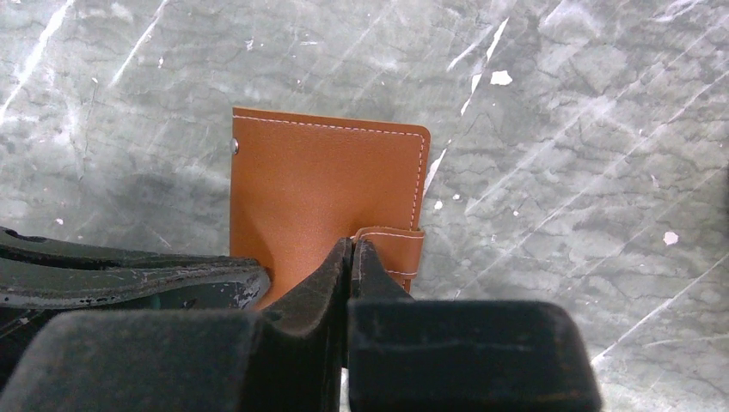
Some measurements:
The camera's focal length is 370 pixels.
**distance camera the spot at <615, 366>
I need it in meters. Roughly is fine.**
0.19m.

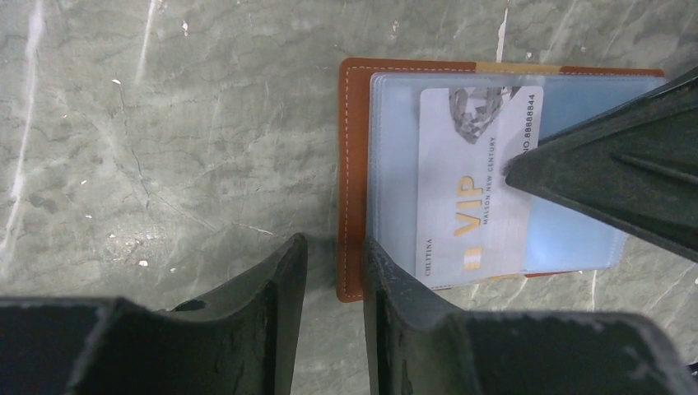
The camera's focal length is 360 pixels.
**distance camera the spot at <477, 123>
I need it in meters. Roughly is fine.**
0.15m.

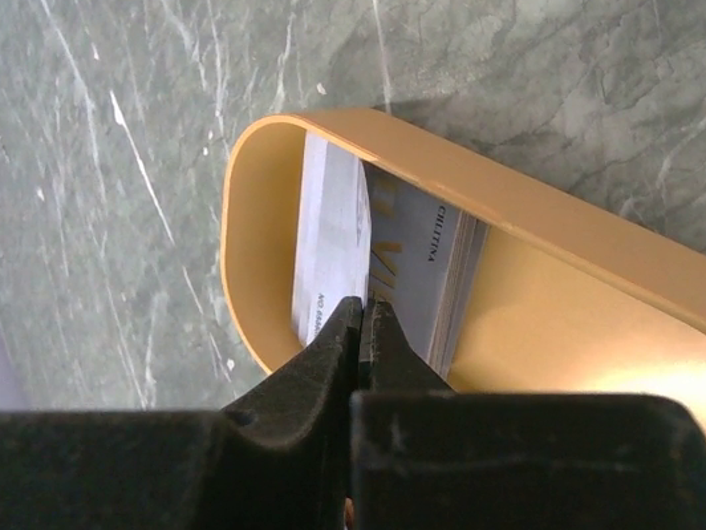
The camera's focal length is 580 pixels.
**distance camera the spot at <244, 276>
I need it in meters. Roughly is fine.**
0.23m.

